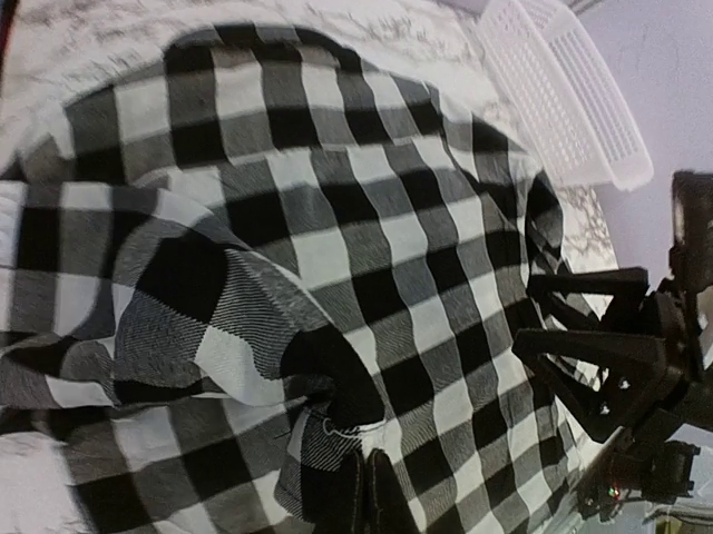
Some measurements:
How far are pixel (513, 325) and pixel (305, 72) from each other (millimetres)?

316 millimetres

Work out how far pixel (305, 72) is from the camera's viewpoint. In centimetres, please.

29 centimetres

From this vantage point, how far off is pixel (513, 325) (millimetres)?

368 millimetres

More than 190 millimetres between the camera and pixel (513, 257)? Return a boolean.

true

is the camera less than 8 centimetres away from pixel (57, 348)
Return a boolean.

false

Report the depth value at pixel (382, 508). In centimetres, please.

7 centimetres

